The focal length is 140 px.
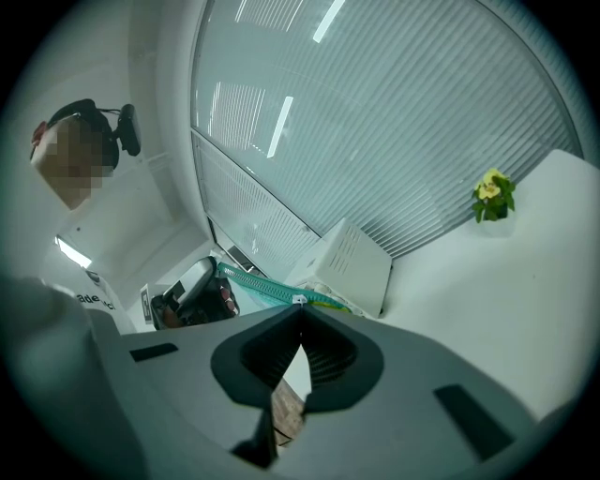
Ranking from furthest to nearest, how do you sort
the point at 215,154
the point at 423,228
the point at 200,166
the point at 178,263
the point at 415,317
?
the point at 178,263, the point at 200,166, the point at 215,154, the point at 423,228, the point at 415,317

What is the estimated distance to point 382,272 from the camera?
0.435 metres

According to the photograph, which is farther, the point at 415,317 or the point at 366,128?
the point at 366,128

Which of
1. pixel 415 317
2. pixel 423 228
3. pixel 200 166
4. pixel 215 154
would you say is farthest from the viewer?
pixel 200 166

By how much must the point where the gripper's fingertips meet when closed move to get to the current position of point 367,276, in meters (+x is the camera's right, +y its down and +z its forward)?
(0.215, 0.070, 0.299)

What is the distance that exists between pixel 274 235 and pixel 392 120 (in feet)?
2.857

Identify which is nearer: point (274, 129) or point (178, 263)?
point (274, 129)

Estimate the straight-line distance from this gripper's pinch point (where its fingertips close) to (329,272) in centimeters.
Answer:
28.0

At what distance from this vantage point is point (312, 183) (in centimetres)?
56.5

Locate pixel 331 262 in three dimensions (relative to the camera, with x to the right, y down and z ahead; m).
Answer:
(0.088, 0.074, 0.384)

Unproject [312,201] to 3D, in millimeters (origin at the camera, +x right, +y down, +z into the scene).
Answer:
(58, -158, 620)

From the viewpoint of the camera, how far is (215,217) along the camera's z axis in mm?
1425

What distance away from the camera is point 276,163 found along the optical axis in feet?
1.945

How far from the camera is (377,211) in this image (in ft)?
1.591

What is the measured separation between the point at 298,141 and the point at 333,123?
15.0cm

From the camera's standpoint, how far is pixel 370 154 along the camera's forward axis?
0.383 m

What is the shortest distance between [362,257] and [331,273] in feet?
0.454

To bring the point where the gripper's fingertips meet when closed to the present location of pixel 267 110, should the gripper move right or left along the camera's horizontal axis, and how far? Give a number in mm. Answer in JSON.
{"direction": "left", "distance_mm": 119}

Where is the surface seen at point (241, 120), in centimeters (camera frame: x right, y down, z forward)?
(-27.4, -54.6, 52.9)

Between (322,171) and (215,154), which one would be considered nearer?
(322,171)

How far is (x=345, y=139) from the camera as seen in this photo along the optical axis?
39.4 cm

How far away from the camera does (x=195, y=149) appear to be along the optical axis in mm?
877

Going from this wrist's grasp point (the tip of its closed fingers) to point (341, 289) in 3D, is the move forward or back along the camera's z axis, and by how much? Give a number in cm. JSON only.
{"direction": "forward", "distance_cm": 25.0}

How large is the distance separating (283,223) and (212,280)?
675 millimetres

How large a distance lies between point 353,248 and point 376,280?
0.127m

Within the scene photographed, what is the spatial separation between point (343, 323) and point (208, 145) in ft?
3.802

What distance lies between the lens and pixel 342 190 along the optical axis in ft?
1.691
